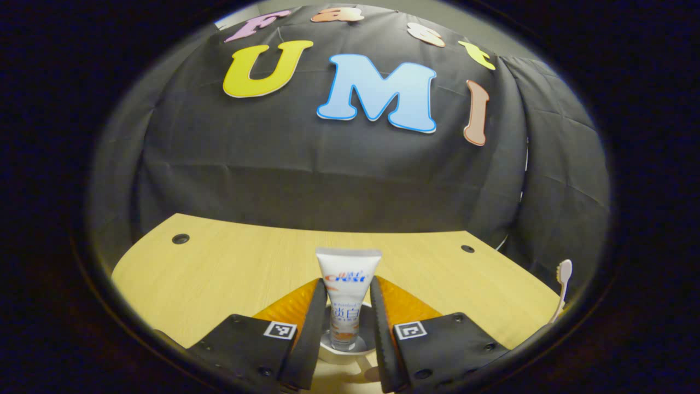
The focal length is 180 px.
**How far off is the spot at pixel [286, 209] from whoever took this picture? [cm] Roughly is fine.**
51 cm

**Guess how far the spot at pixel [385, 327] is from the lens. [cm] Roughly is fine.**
6 cm

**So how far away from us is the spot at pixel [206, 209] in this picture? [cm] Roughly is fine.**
46 cm

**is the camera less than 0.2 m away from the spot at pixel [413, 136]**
no

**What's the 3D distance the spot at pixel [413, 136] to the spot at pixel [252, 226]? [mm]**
580 mm

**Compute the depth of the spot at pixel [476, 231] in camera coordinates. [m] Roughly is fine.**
0.68 m

